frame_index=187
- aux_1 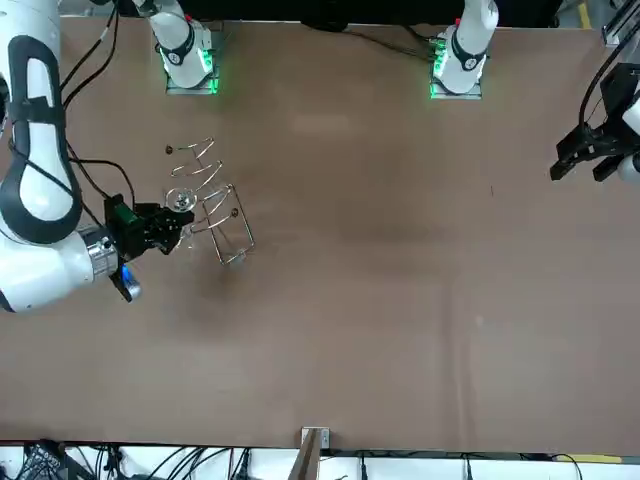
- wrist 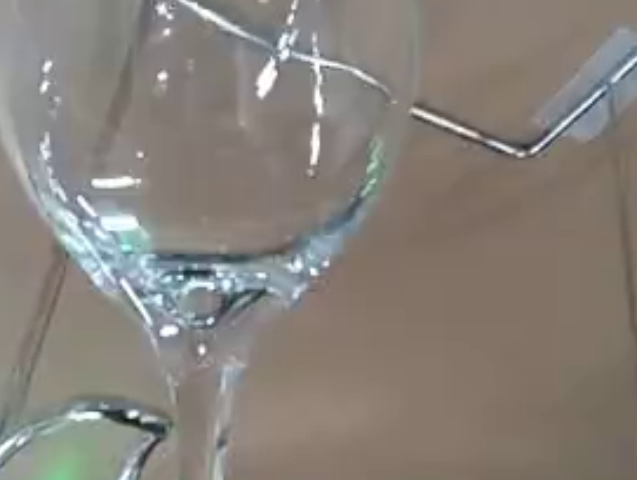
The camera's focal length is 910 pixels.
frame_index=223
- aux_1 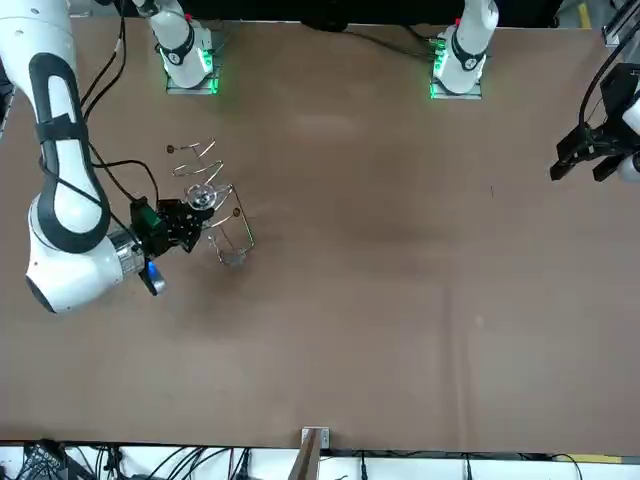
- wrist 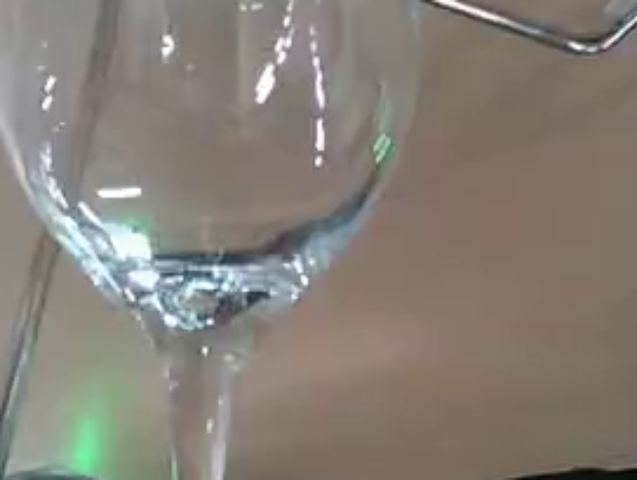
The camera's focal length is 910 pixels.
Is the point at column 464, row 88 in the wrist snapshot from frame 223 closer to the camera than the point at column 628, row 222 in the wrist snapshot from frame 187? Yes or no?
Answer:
Yes
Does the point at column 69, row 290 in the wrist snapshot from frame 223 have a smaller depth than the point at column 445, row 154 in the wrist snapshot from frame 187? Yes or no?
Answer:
No
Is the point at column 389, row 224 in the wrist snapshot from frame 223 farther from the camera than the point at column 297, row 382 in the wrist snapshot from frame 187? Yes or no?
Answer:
No
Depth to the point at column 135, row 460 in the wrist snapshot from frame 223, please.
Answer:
94.9 cm
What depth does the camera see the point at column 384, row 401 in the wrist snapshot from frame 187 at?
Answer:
67.4 cm
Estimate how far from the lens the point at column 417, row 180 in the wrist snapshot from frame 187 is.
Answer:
47.3 cm
